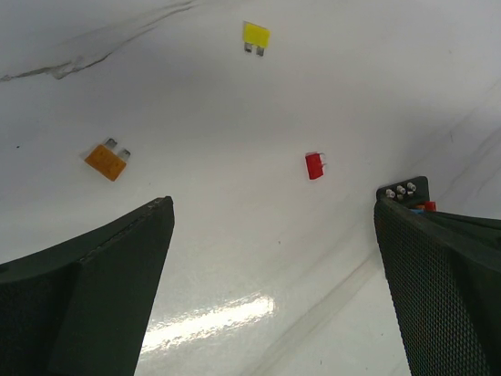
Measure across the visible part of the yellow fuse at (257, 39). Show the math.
Physical size: about 1.9 cm
Edges: (243, 35), (267, 43)
Apparent size = sqrt((267 - 243)^2 + (43 - 35)^2) = 25 px
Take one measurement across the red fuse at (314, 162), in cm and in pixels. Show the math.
Physical size: about 2.1 cm
Edges: (314, 152), (314, 179)
Apparent size = 179 - 152 = 27 px
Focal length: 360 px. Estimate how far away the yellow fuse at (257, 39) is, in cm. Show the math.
Depth = focal length * physical size / apparent size = 360 * 1.9 / 25 = 27.4 cm
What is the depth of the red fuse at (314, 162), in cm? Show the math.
Depth = focal length * physical size / apparent size = 360 * 2.1 / 27 = 28.0 cm
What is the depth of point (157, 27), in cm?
21.5
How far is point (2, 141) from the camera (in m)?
0.17
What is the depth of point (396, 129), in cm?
33.5
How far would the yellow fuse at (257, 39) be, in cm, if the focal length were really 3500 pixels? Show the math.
Depth = focal length * physical size / apparent size = 3500 * 1.9 / 25 = 266.0 cm
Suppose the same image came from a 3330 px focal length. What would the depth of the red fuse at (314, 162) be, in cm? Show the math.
Depth = focal length * physical size / apparent size = 3330 * 2.1 / 27 = 259.0 cm
